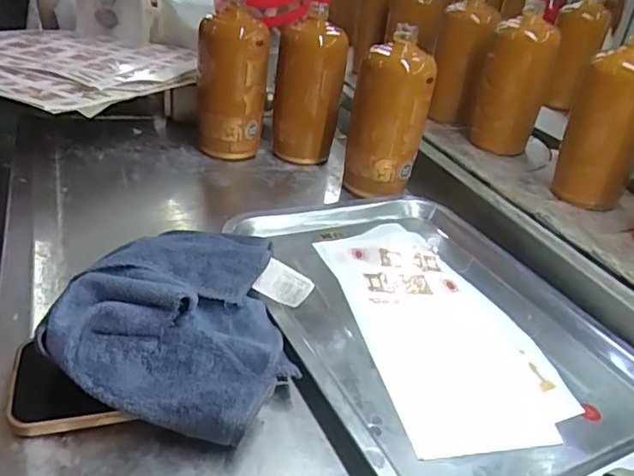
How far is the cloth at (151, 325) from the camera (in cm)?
37.3
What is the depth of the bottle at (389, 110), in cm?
62.0
